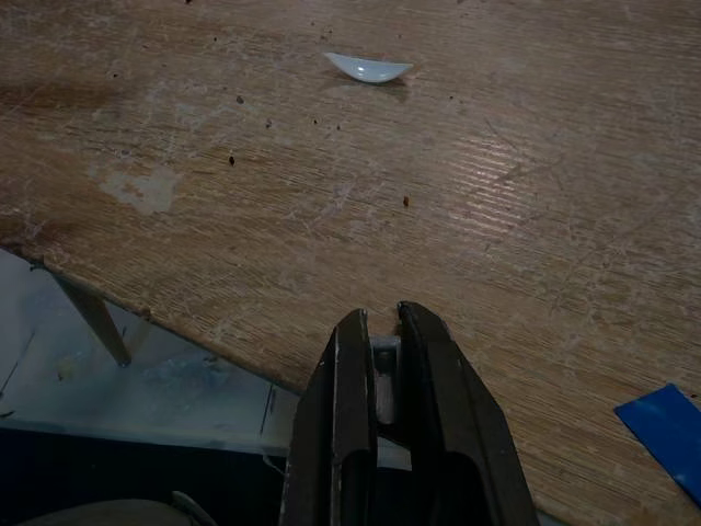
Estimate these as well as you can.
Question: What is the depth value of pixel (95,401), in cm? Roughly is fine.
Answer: About 84 cm.

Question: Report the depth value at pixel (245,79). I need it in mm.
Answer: About 182 mm from the camera.

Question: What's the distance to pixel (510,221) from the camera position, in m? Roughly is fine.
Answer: I'd estimate 0.14 m.

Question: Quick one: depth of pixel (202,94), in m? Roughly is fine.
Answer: Pixel (202,94) sits about 0.18 m away.

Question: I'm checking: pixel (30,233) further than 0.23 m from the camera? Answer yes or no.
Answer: No

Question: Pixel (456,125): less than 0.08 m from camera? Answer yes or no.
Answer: No

